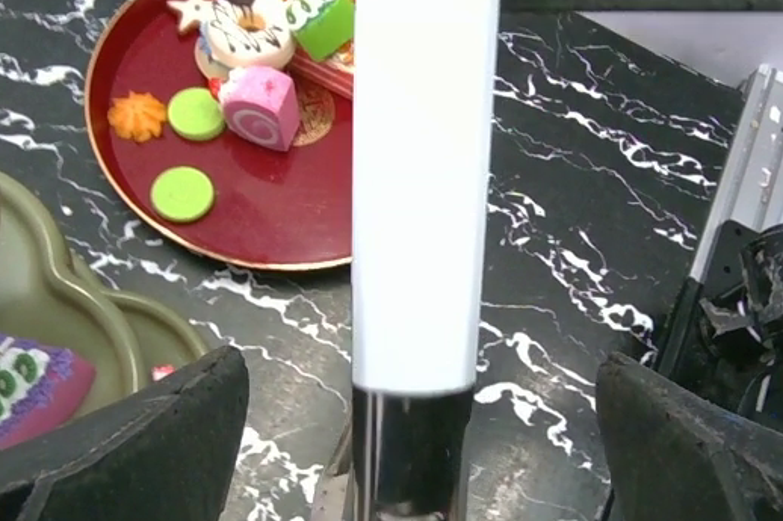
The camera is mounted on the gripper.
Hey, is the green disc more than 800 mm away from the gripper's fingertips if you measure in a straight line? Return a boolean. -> False
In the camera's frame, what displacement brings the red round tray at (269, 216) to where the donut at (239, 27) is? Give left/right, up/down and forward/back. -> 18 mm to the left, 137 mm up and 20 mm back
